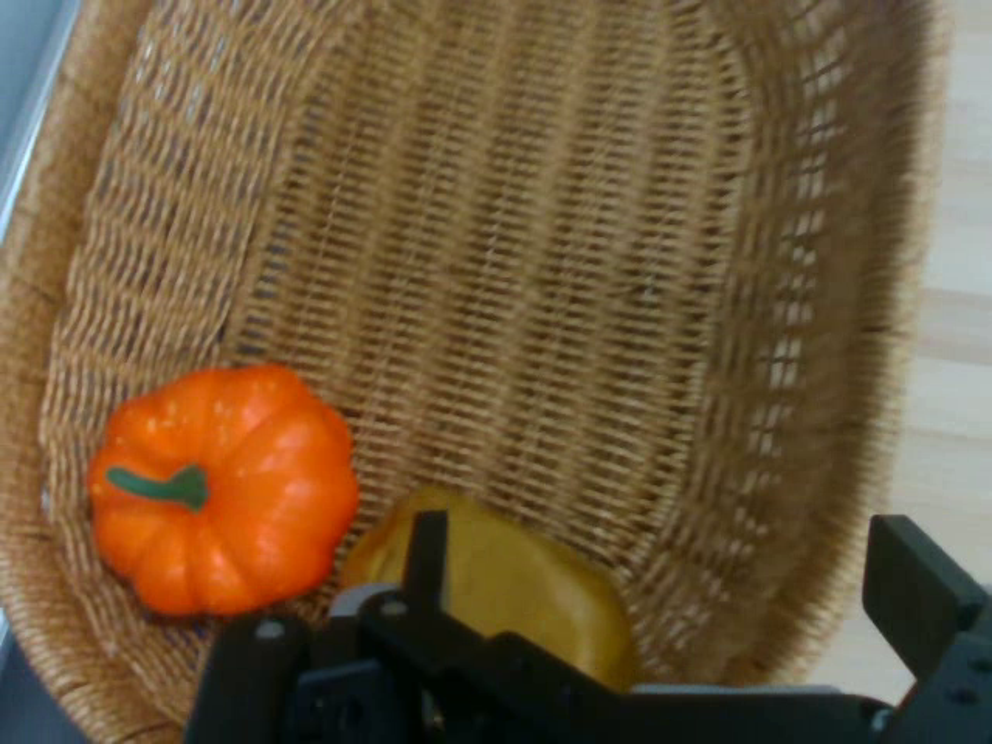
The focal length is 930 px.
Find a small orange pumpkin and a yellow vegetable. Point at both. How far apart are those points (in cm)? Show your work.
Small orange pumpkin: at (225, 482), depth ≈ 28.0 cm
Yellow vegetable: at (520, 582), depth ≈ 26.3 cm
Offset in the image plane ≈ 9.1 cm
Depth offset = 28.0 - 26.3 = 1.7 cm
Total distance = √(offset in the image plane² + depth offset²) = √(9.1² + 1.7²) = 9.3 cm
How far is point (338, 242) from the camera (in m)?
0.347
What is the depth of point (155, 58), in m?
0.341
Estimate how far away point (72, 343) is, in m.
0.314
